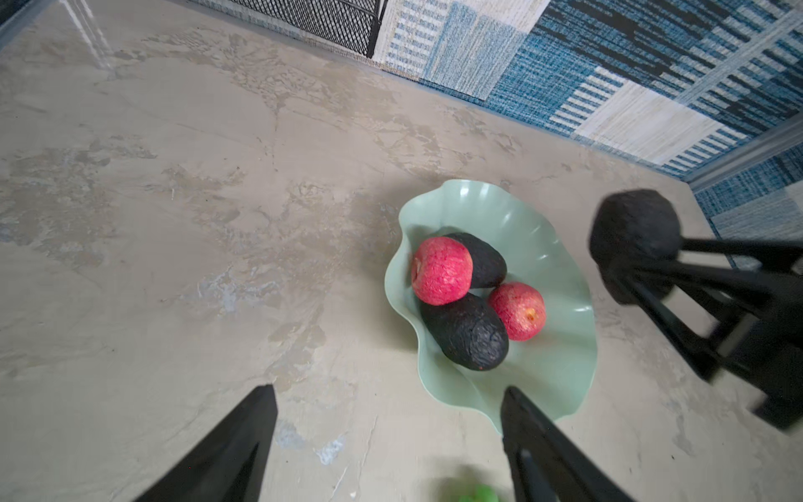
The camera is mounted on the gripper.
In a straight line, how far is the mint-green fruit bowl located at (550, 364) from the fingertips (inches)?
I'd put it at 10.3 inches.

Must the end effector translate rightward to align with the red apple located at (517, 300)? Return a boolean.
true

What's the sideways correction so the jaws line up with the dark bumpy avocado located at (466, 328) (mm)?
Best guess: 72 millimetres right.

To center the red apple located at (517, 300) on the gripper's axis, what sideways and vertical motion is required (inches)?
The alignment correction needed for the red apple located at (517, 300) in gripper coordinates is 5.3 inches right and 3.5 inches down.

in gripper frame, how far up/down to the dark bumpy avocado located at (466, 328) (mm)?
The up/down offset of the dark bumpy avocado located at (466, 328) from the tool axis, in the end effector's frame, is 85 millimetres down.

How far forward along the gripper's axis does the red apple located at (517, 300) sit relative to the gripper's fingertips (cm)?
The red apple located at (517, 300): 16.6 centimetres.

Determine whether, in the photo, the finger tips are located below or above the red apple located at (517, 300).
In the photo, the finger tips are below the red apple located at (517, 300).

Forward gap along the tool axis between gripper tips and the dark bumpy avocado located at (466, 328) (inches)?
About 5.0 inches.

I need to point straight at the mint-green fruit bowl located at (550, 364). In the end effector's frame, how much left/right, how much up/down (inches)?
It's 6.6 inches right and 5.6 inches down in the gripper's frame.

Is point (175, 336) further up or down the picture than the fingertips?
Point (175, 336) is further up in the picture.

